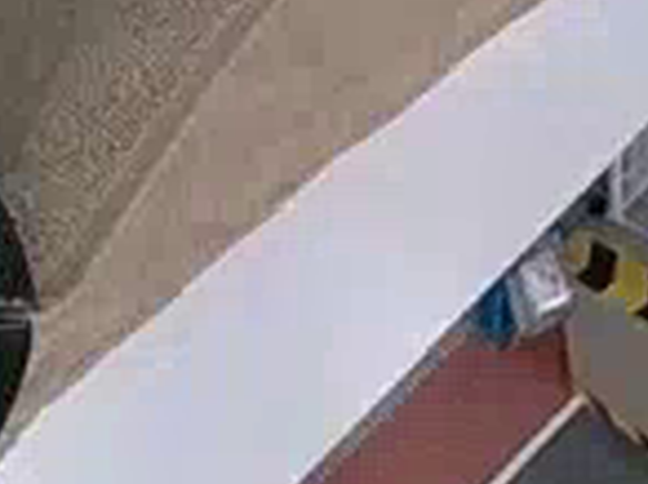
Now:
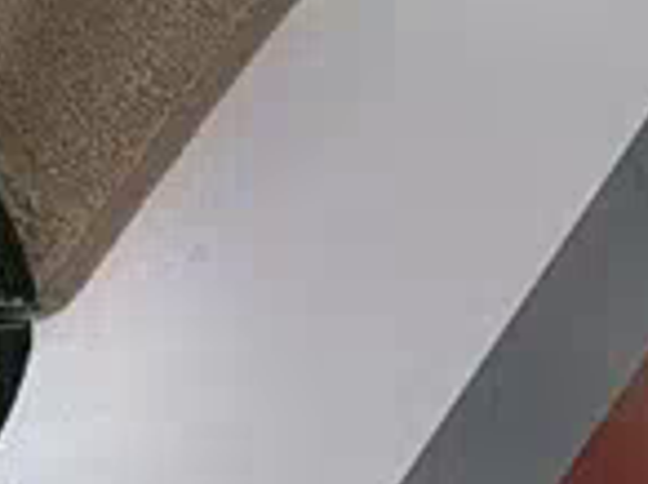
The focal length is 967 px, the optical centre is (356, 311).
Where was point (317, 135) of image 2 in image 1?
[195, 392]
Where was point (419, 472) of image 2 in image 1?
out of view
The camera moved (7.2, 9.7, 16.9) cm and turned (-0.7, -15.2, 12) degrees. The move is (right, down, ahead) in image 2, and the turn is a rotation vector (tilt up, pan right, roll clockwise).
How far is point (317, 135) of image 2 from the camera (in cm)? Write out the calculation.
Same point in image 1: (195, 392)
Lens distortion: small
Corrected for the turn = (195, 392) rotated by (0.7, 15.2, -12) degrees = (470, 384)
Disparity in y = 384 - 135 = 249 px
Pixels from centre = 384 - 311 = 73 px
Depth = (focal length · move down - pixels from centre · move ahead) / disparity = (967 · 9.7 - 73 · 16.9) / 249 = (9379.9 - 1233.7) / 249 = 8146.2 / 249 = 32.7 cm
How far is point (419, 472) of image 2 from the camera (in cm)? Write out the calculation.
Same point in image 1: out of view, so can't triangulate
Depth by eye ≈ 176.9 cm
